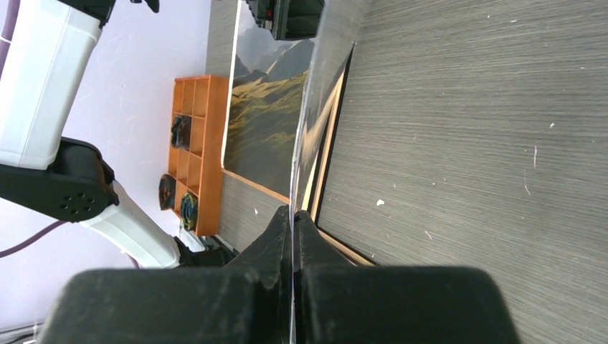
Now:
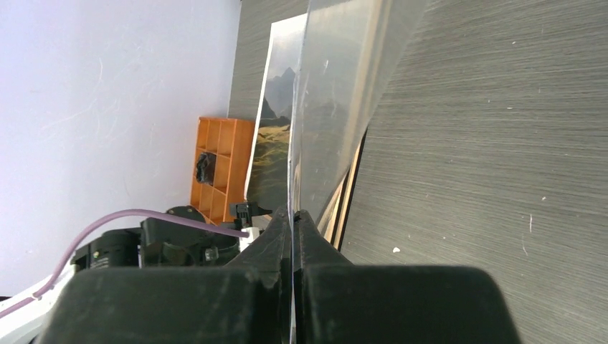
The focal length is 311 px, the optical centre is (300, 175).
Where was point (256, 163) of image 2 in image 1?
[232, 126]
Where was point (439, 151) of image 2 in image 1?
[429, 84]
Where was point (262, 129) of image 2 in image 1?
[235, 88]
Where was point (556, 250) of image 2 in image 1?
[564, 185]
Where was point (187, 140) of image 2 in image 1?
[162, 104]
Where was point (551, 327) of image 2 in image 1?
[555, 275]
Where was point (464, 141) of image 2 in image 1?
[458, 69]
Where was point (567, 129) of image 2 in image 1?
[586, 36]
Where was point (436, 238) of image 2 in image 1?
[424, 185]
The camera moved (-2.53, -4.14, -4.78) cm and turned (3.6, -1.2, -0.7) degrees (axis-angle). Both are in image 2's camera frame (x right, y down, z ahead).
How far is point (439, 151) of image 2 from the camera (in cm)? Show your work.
In image 1: (429, 84)
Lens distortion: small
Without the rotation = (429, 84) rotated by (-3.6, 1.2, 0.7) degrees = (436, 106)
Disparity in y = 106 - 151 = -45 px
Pixels from centre = 106 - 175 = -69 px
Depth = (focal length · move down - pixels from centre · move ahead) / disparity = (311 · (-4.14) - (-69) · (-4.78)) / (-45) = (-1287.54 - 329.82) / (-45) = -1617.36 / (-45) = 35.9 cm
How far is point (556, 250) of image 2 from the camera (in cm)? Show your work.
In image 1: (564, 185)
Lens distortion: small
Without the rotation = (564, 185) rotated by (-3.6, 1.2, 0.7) degrees = (576, 208)
Disparity in y = 208 - 250 = -42 px
Pixels from centre = 208 - 175 = 33 px
Depth = (focal length · move down - pixels from centre · move ahead) / disparity = (311 · (-4.14) - 33 · (-4.78)) / (-42) = (-1287.54 - (-157.74)) / (-42) = -1129.8 / (-42) = 26.9 cm
